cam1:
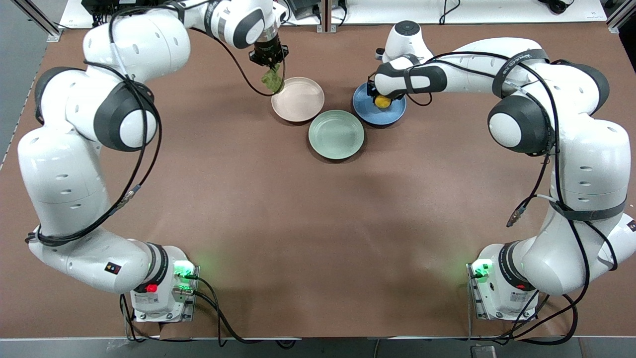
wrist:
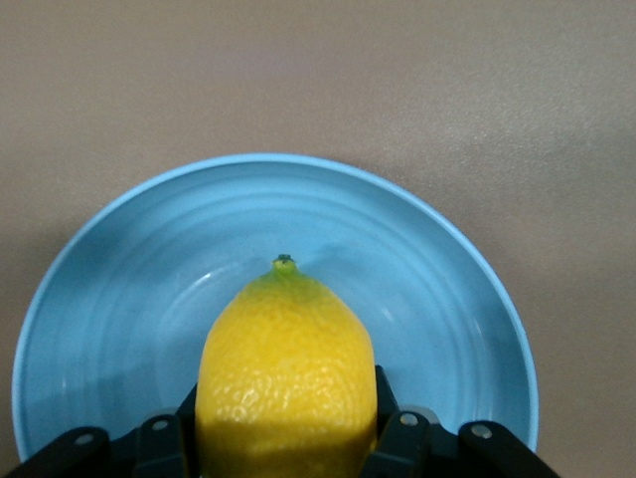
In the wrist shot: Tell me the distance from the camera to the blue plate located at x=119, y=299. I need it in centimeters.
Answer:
~15.5 centimeters
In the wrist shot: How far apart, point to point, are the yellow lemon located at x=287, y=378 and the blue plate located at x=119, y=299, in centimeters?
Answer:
~9.0 centimeters
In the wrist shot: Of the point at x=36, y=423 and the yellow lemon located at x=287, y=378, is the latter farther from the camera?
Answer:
no
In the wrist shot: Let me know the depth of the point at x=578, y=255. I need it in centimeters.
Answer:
~15.9 centimeters
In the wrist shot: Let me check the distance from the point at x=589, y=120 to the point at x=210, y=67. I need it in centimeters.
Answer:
~15.5 centimeters
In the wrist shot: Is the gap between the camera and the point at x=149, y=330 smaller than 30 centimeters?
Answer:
yes
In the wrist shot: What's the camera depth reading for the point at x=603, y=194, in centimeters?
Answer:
~15.5 centimeters
